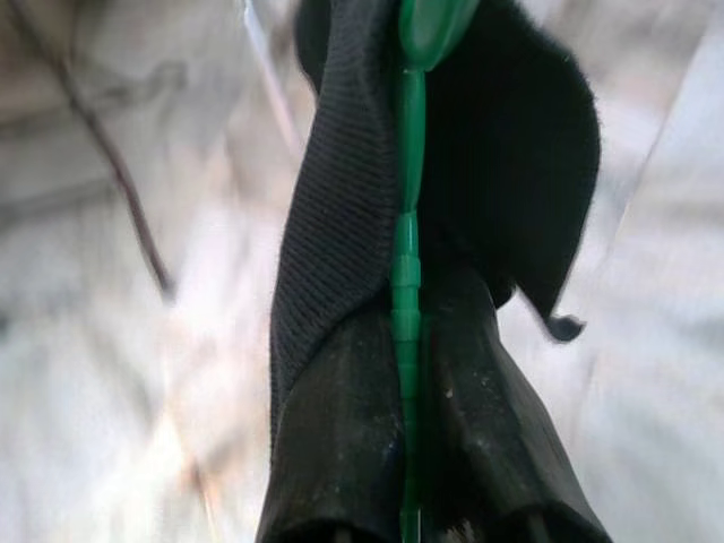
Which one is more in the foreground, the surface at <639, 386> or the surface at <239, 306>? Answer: The surface at <639, 386> is closer.
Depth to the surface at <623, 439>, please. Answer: Maybe 659mm.
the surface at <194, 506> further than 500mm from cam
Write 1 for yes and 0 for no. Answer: 1
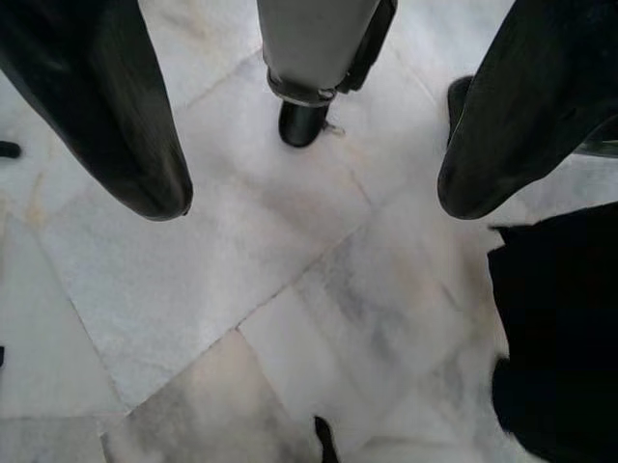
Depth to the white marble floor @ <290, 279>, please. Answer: Maybe 629mm.
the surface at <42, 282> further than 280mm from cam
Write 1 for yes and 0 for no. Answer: 1
